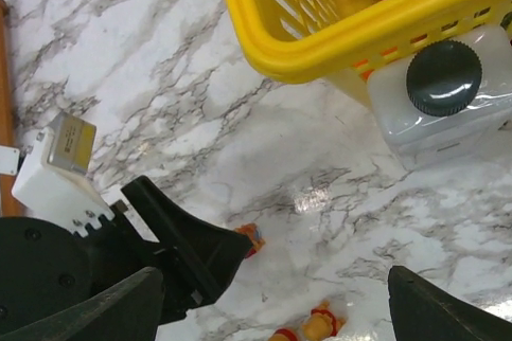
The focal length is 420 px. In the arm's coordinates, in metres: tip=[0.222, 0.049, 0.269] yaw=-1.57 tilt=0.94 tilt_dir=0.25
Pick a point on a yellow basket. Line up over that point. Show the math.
Yellow basket: pixel (314, 6)
Where the gripper would land: (370, 249)
Gap right in the image ≈ -0.016 m
Gap up in the image ≈ 0.168 m
Image right, in the arm's axes = (cos(yaw), sin(yaw)) = (cos(-1.57), sin(-1.57)) = (0.001, -1.000)
Image up, in the arm's axes = (-sin(yaw), cos(yaw)) = (1.000, 0.001)
Move = gap right * image right + gap up * image up = -0.016 * (0.001, -1.000) + 0.168 * (1.000, 0.001) = (0.168, 0.016) m
New position = tip + move = (0.222, 0.049) + (0.168, 0.016) = (0.390, 0.065) m
Distance to move = sqrt(0.168^2 + 0.016^2) = 0.169 m
Lined up before the move (within 0.02 m)? 0.169 >= 0.02, so no
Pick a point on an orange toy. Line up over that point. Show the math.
Orange toy: pixel (323, 325)
Where the gripper would land: (370, 249)
Gap right in the image ≈ -0.036 m
Gap up in the image ≈ -0.065 m
Image right, in the arm's axes = (cos(yaw), sin(yaw)) = (cos(-1.57), sin(-1.57)) = (0.001, -1.000)
Image up, in the arm's axes = (-sin(yaw), cos(yaw)) = (1.000, 0.001)
Move = gap right * image right + gap up * image up = -0.036 * (0.001, -1.000) + (-0.065) * (1.000, 0.001) = (-0.065, 0.036) m
New position = tip + move = (0.222, 0.049) + (-0.065, 0.036) = (0.157, 0.085) m
Distance to move = sqrt((-0.065)^2 + 0.036^2) = 0.074 m
Lined up before the move (within 0.02 m)? 0.074 >= 0.02, so no
